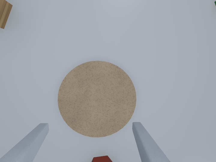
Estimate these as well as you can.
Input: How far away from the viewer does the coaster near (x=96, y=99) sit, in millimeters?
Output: 171
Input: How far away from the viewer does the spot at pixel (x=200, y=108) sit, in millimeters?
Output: 187
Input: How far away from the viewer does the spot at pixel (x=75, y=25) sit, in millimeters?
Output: 163
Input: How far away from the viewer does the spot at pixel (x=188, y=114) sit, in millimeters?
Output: 187
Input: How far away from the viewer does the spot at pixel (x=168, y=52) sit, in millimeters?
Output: 175
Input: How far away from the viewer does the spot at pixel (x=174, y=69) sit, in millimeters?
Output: 178
